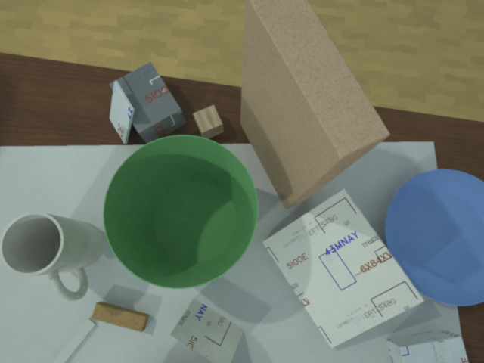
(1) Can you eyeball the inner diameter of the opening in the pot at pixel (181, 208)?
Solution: 153 mm
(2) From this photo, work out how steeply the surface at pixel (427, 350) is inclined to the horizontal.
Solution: 0°
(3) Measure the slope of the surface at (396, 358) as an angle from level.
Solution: 90°
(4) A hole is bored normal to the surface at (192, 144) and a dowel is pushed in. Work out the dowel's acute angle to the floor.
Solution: 2°
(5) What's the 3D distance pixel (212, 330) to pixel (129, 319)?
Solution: 105 mm
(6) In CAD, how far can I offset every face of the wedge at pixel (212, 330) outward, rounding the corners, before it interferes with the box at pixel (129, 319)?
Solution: 39 mm
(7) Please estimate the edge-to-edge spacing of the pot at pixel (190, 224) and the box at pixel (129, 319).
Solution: 68 mm
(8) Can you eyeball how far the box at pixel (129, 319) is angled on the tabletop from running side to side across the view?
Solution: 14°
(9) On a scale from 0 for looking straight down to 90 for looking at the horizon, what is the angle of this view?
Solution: 12°
